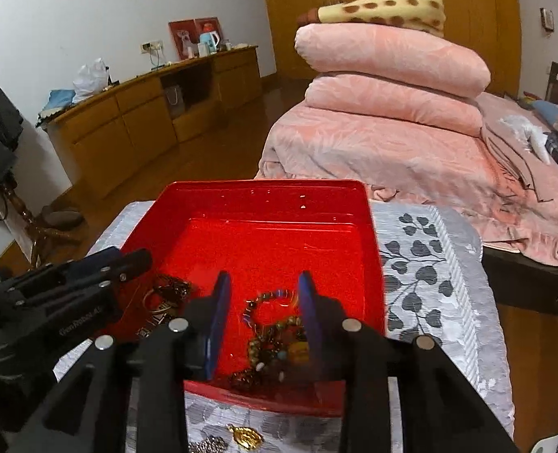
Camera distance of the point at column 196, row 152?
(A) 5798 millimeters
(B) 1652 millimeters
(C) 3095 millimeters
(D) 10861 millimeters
B
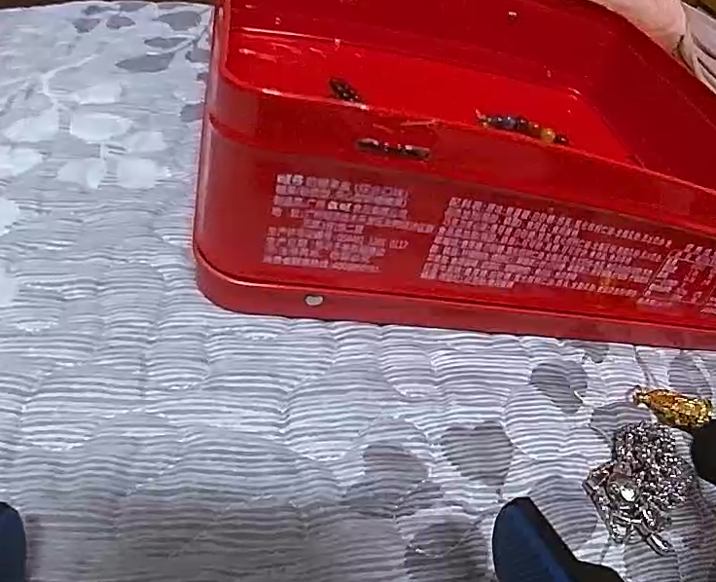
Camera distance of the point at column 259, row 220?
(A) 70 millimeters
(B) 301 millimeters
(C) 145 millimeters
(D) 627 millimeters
C
